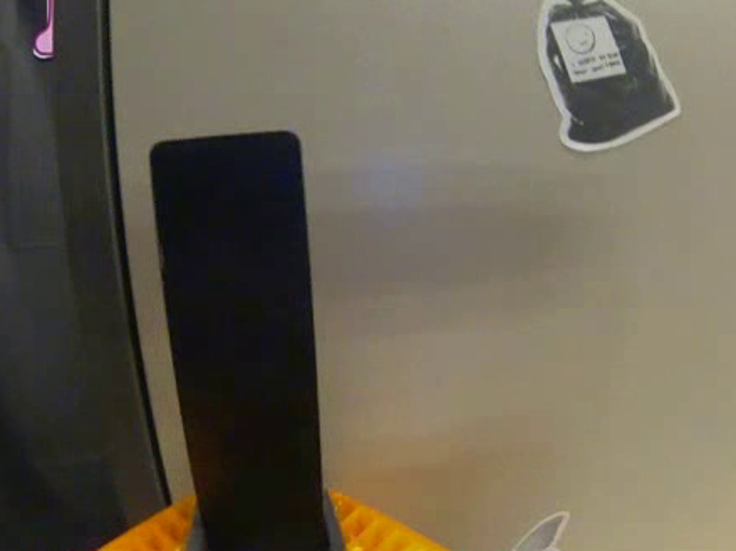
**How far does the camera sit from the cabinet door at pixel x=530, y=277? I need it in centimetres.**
16.1 cm

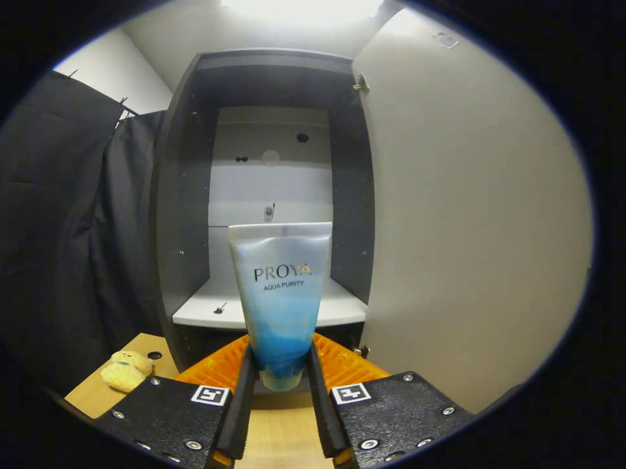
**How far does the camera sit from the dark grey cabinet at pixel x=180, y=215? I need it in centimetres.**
33.0 cm

